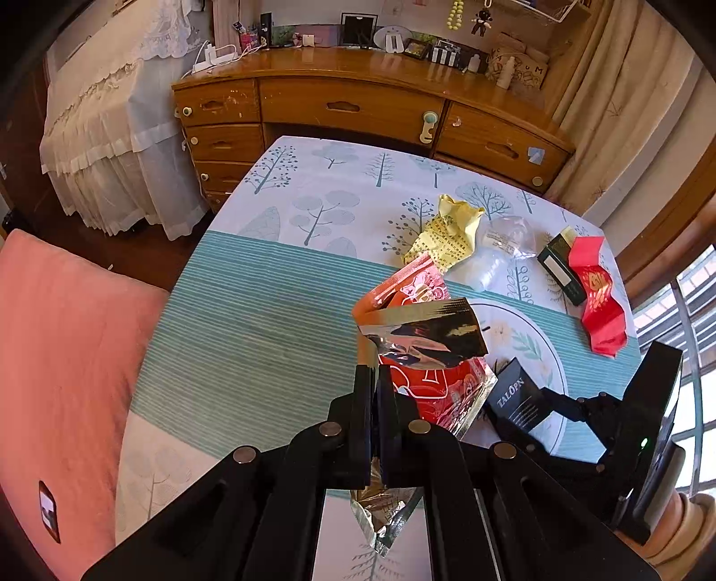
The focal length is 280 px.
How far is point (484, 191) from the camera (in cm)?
37.6
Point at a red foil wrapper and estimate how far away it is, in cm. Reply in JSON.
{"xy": [603, 319], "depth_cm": 25.8}
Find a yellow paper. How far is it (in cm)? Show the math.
Position in the image: (446, 238)
Edges: (425, 224), (472, 253)
Span in pixels = √((472 − 425)² + (253 − 224)²) = 55 px
Real span ≈ 6.0 cm
Depth = focal length × real span / span in pixels = 280 × 6.0 / 55 = 30.5 cm
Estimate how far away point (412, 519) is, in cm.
17.3
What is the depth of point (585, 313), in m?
0.270
